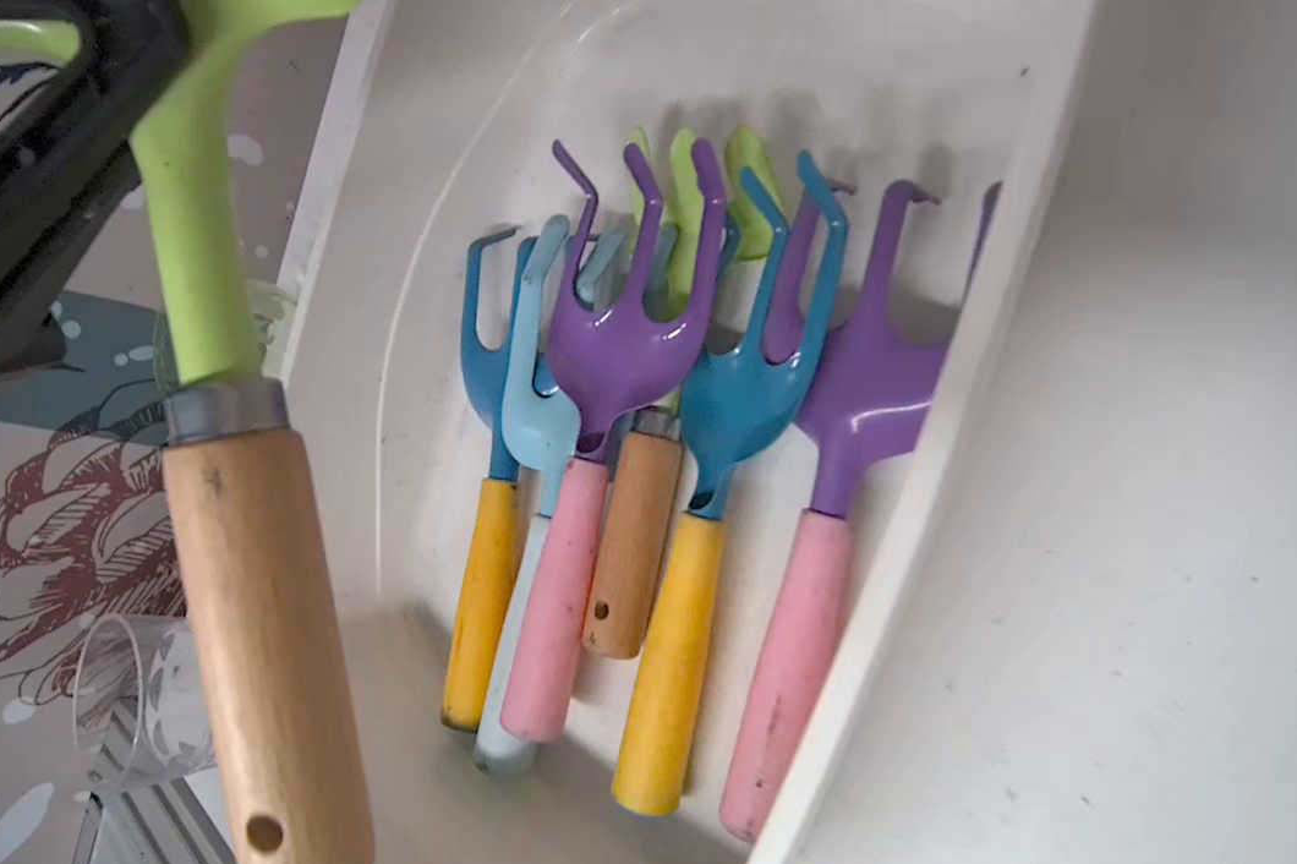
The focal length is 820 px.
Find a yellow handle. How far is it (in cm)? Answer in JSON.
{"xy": [662, 716], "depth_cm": 28.5}
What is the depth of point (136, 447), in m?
0.550
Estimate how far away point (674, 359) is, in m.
0.298
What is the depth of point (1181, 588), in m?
0.219
